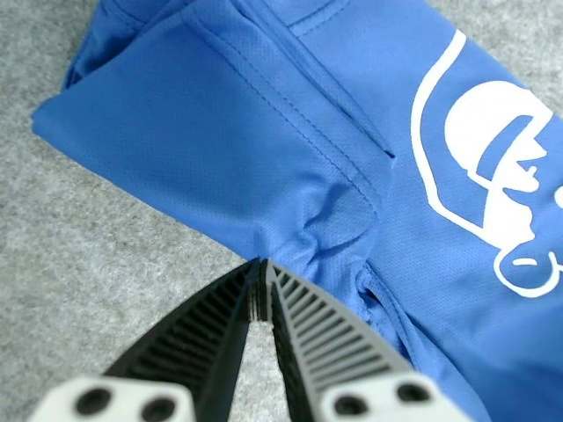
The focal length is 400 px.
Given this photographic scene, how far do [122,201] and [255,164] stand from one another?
0.06 meters

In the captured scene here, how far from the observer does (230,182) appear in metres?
0.15

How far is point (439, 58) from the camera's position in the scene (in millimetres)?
165

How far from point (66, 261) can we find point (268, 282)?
99mm

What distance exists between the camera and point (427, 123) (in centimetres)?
17.2

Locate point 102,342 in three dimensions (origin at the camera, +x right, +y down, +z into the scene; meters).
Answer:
(-0.077, 0.056, 0.171)

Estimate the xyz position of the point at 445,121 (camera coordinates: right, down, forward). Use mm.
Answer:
(72, -39, 174)

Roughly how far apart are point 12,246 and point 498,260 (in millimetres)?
210

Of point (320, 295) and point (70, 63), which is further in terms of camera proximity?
point (70, 63)

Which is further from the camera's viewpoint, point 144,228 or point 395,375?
point 144,228

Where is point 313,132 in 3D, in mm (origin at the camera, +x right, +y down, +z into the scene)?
(13, -31, 155)

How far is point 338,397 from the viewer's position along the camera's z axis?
75 millimetres

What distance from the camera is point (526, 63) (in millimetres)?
176

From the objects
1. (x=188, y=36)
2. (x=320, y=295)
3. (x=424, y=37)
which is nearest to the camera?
(x=320, y=295)

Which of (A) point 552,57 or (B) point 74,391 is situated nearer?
(B) point 74,391

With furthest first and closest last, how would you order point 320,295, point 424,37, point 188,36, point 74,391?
1. point 424,37
2. point 188,36
3. point 320,295
4. point 74,391

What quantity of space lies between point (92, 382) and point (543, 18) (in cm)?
21.6

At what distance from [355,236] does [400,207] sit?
0.03 metres

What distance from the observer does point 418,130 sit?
0.17 metres

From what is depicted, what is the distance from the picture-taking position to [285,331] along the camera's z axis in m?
0.10

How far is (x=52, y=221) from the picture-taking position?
0.541 feet

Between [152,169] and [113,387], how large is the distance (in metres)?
0.09

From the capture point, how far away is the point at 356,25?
0.16 metres
